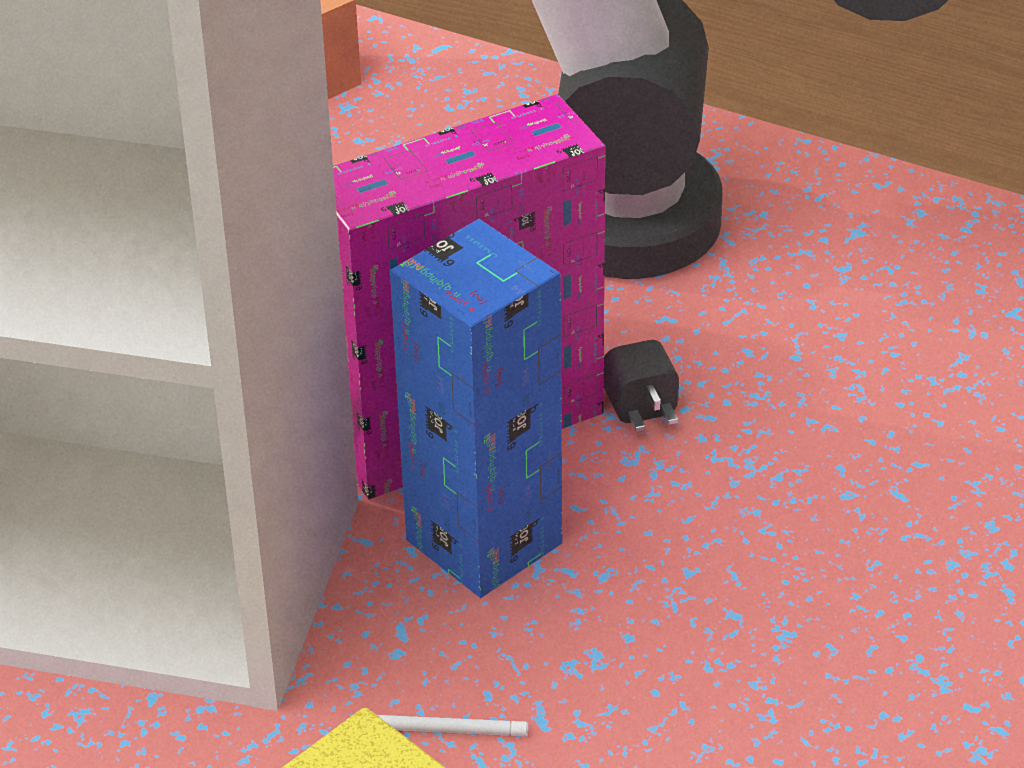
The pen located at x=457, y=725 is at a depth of 5.1 ft.
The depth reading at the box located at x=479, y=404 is 5.0 ft.
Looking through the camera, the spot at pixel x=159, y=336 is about 4.7 ft away.
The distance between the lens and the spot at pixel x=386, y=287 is 5.2 ft.
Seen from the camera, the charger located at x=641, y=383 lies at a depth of 5.7 ft.
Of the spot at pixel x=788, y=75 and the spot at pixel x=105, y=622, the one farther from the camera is the spot at pixel x=788, y=75.
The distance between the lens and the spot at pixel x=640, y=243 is 6.0 ft.
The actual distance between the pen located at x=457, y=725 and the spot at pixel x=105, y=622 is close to 0.7 ft.
